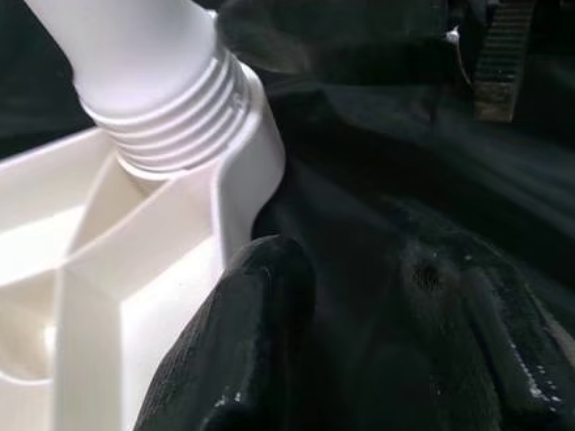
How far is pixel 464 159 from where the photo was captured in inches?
6.89

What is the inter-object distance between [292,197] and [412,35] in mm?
82

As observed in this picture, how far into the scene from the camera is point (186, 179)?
15.5cm

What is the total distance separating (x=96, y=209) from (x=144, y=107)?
0.042 metres

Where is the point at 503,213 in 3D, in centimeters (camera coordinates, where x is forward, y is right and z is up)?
(16.7, 6.8, 0.1)

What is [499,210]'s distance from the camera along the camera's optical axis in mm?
168

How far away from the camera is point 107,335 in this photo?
15.6cm

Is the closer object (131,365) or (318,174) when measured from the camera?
(131,365)

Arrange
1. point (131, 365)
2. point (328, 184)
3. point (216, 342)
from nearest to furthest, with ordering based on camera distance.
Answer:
point (216, 342) < point (131, 365) < point (328, 184)

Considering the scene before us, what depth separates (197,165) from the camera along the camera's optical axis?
0.155m

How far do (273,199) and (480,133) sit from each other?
73mm

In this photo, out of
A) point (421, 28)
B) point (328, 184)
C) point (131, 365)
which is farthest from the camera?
point (328, 184)

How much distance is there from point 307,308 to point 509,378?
3.5cm

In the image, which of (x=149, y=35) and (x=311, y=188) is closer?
(x=149, y=35)

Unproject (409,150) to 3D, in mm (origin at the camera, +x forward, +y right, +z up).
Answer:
(182, 41, 22)

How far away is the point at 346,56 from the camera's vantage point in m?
0.129

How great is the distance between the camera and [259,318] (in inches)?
2.71

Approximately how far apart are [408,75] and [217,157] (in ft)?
0.190

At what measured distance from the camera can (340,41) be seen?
0.413 feet

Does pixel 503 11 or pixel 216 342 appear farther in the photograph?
pixel 503 11

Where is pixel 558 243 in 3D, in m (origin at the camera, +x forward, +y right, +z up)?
(0.161, 0.082, -0.009)

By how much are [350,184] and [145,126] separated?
2.91 inches

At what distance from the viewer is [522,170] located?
17.1 centimetres
